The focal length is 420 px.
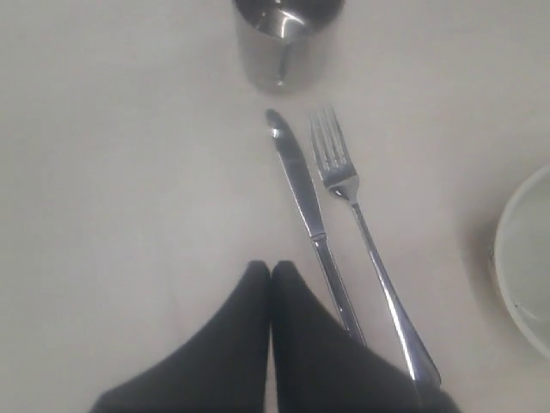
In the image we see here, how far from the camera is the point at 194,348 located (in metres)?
0.071

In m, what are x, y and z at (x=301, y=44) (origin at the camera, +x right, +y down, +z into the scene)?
(0.016, -0.082, 0.244)

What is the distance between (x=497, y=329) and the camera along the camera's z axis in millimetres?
280

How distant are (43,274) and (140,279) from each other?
6.3 cm

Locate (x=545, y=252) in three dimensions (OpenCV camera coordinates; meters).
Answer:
(0.179, 0.043, 0.282)

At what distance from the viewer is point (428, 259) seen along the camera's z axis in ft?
0.947

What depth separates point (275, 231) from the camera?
0.290 m

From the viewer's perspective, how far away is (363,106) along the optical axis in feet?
1.022

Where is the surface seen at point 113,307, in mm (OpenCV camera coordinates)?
(-104, 78, 277)

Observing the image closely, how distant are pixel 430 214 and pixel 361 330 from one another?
0.303ft

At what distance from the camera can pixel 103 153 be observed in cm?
30.0

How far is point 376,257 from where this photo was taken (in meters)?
0.287

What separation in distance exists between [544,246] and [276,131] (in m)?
0.195

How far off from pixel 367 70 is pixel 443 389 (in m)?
0.223

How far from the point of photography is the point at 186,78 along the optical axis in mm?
313

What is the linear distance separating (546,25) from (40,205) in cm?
39.5

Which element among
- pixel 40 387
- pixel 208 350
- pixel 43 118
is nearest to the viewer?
pixel 208 350

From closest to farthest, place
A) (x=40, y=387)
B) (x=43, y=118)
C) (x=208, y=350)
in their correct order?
(x=208, y=350)
(x=40, y=387)
(x=43, y=118)

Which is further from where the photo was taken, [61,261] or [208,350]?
[61,261]

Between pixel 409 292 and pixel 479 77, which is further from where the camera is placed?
pixel 479 77

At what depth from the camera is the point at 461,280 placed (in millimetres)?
286

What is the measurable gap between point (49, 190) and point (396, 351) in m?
0.256
